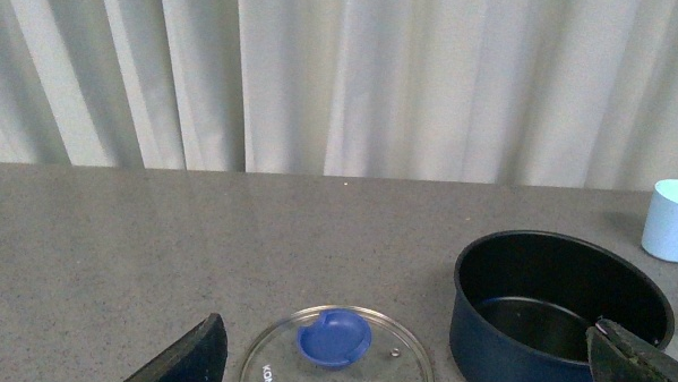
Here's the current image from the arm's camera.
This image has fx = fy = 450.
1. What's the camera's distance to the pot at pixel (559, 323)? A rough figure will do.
Around 44 cm.
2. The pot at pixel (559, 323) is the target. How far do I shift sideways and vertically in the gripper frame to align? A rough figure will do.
Right: 19 cm; down: 23 cm.
